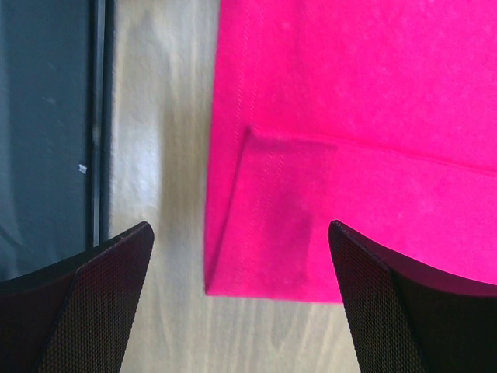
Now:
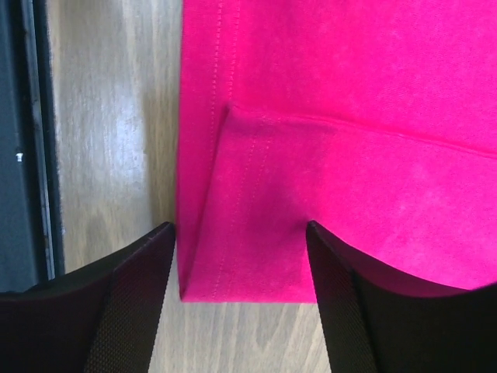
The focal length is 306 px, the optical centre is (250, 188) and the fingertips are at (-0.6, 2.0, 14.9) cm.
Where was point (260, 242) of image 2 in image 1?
[275, 244]
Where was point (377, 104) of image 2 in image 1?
[372, 126]
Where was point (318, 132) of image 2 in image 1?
[323, 149]
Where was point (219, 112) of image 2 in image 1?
[242, 132]
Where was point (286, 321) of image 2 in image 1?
[298, 322]
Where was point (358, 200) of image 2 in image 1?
[360, 208]
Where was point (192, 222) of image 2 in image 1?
[217, 224]
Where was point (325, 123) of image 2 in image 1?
[329, 142]
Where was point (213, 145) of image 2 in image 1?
[237, 159]
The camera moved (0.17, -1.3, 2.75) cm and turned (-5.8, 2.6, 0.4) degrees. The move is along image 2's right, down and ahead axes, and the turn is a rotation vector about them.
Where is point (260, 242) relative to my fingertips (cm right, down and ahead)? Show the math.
Same point in image 1: (275, 244)
Lens distortion: small
Corrected for the turn = (275, 244) rotated by (5.8, -2.6, -0.4) degrees = (261, 212)
Disparity in y = 212 − 242 = -30 px
Pixels from centre = 212 − 188 = 24 px
Depth = (focal length × move down − pixels from centre × move ahead) / disparity = (306 × (-1.3) − 24 × 2.75) / (-30) = (-397.8 − 66) / (-30) = -463.8 / (-30) = 15.5 cm
Right of the camera = (x − centre x) × depth / focal length = (260 − 250) × 15.5 / 306 = 0.5 cm
Down from the camera = (y − centre y) × depth / focal length = (242 − 188) × 15.5 / 306 = 2.7 cm
Offset = (right, down, depth) − fingertips = (0.5, 2.7, 15.5) − (-0.6, 2.0, 14.9) = (1.1, 0.7, 0.6) cm
If I closed now, would that point be between the fingertips? yes
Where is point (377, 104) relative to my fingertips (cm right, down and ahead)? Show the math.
Same point in image 1: (372, 126)
Lens distortion: small
Corrected for the turn = (372, 126) rotated by (5.8, -2.6, -0.4) degrees = (359, 93)
Disparity in x = 359 − 377 = -18 px
Pixels from centre = 359 − 250 = 109 px
Depth = (focal length × move right − pixels from centre × move ahead) / disparity = (306 × 0.17 − 109 × 2.75) / (-18) = (52.02 − 299.75) / (-18) = -247.73 / (-18) = 13.8 cm
Right of the camera = (x − centre x) × depth / focal length = (377 − 250) × 13.8 / 306 = 5.7 cm
Down from the camera = (y − centre y) × depth / focal length = (104 − 188) × 13.8 / 306 = -3.8 cm
Offset = (right, down, depth) − fingertips = (5.7, -3.8, 13.8) − (-0.6, 2.0, 14.9) = (6.3, -5.8, -1.1) cm
If I closed now, would that point be between the fingertips? no
